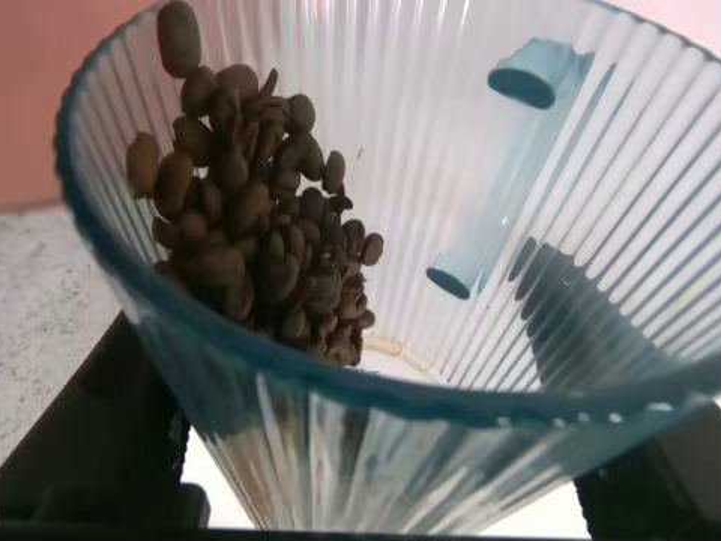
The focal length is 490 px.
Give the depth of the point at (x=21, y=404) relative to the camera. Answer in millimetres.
223 mm.
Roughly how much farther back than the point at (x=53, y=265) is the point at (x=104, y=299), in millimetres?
52 mm.
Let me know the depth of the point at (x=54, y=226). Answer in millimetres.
193 mm.
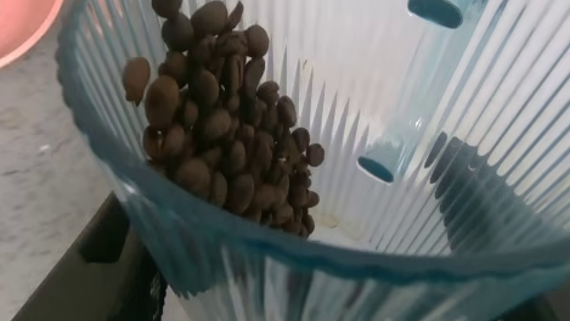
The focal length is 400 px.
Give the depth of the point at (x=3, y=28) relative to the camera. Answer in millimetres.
209 mm.
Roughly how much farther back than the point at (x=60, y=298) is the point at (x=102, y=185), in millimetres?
192 mm.
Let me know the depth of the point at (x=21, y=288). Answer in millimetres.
226 mm.
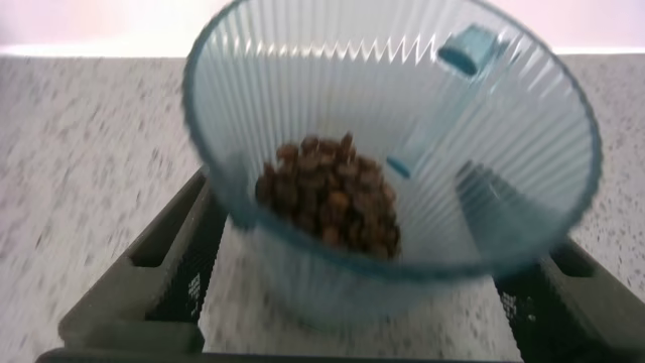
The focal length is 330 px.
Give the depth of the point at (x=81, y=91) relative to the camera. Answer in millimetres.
196 mm.
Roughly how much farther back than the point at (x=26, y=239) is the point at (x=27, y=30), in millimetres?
54 mm.
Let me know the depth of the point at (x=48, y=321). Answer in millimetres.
129 mm.
